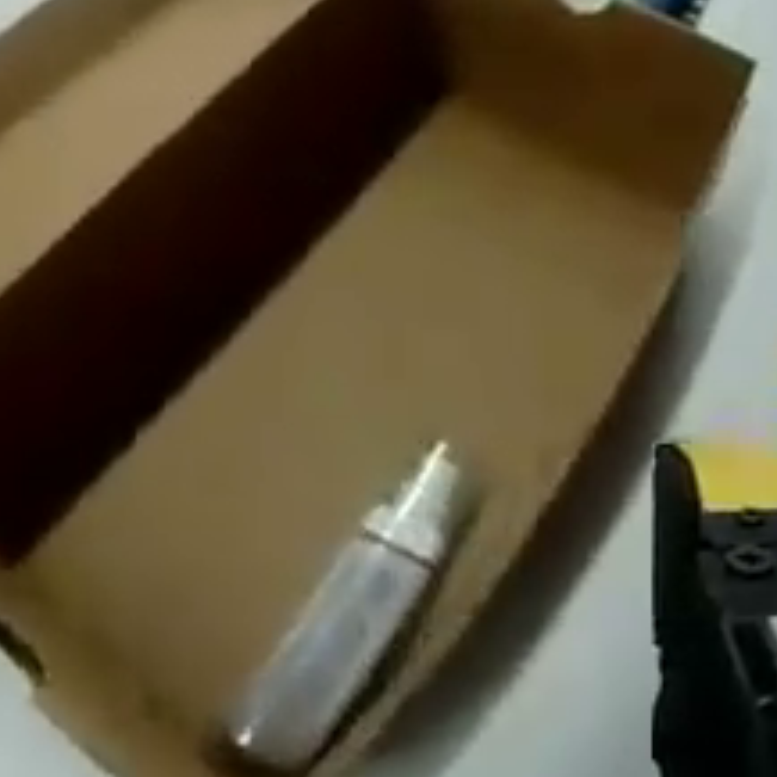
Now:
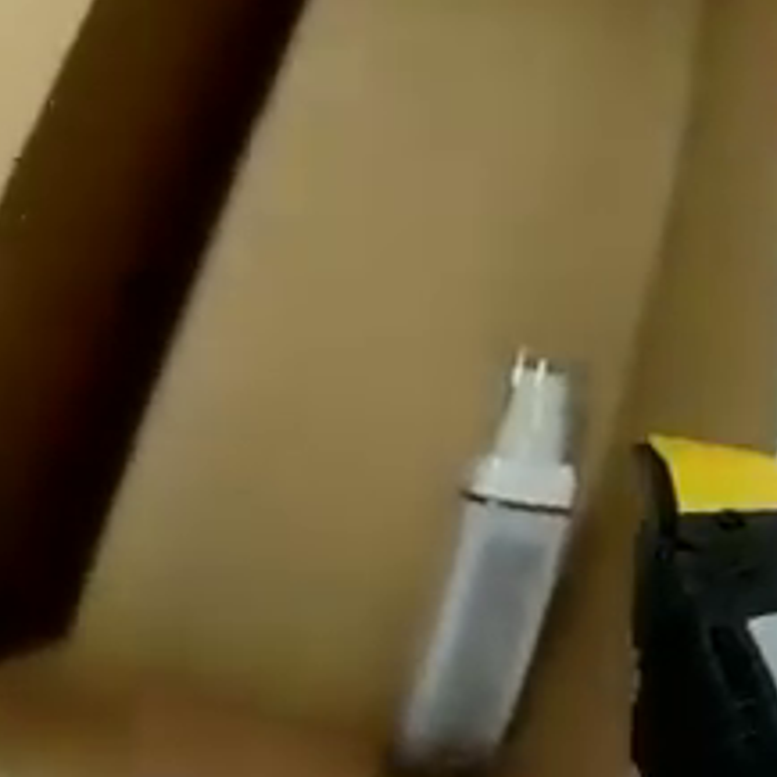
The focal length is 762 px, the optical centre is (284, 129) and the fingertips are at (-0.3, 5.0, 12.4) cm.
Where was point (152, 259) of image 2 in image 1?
[169, 348]
